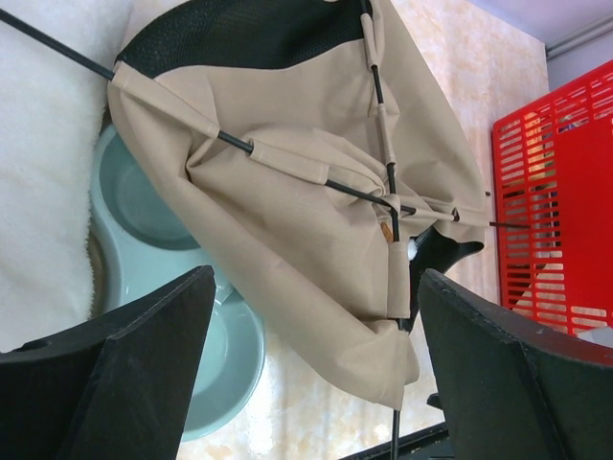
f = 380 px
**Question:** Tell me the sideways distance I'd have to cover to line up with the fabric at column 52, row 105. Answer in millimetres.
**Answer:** 171 millimetres left.

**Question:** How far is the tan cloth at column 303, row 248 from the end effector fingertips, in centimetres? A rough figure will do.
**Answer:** Approximately 16 centimetres.

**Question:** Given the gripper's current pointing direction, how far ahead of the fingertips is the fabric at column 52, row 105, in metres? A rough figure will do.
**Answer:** 0.13 metres from the fingertips.

